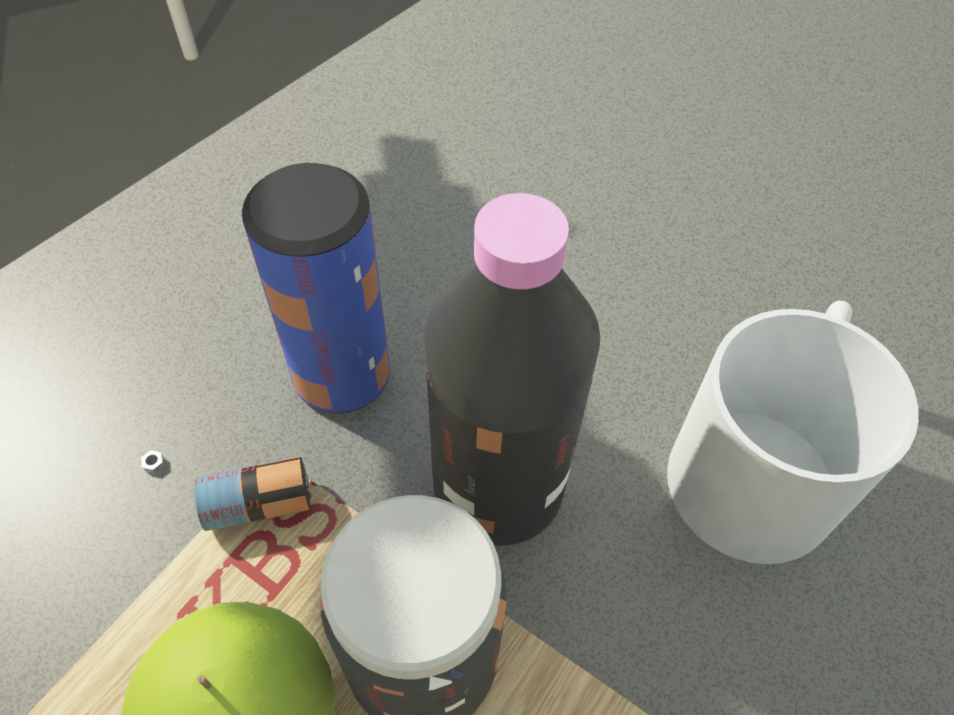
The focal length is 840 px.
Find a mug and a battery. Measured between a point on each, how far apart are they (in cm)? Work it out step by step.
Mug: at (800, 419), depth: about 43.0 cm
Battery: at (252, 493), depth: about 38.9 cm
Gap across the image: about 27.3 cm
Depth gap = 43.0 - 38.9 = 4.1 cm
Total distance = sqrt(gap across the image^2 + depth gap^2) = sqrt(27.3^2 + 4.1^2) = 27.6 cm
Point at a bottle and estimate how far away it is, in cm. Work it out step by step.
Pixel: (510, 371)
Opposite edges: (426, 369), (593, 369)
Span in the image = 593 - 426 = 167 px
Real span: about 6.2 cm
Distance = focal length * real span / span in the image = 840 * 6.2 / 167 = 31.2 cm
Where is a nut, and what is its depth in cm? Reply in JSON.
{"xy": [150, 457], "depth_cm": 42.5}
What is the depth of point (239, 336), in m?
0.47
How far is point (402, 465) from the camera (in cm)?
42.8
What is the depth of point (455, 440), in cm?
33.3
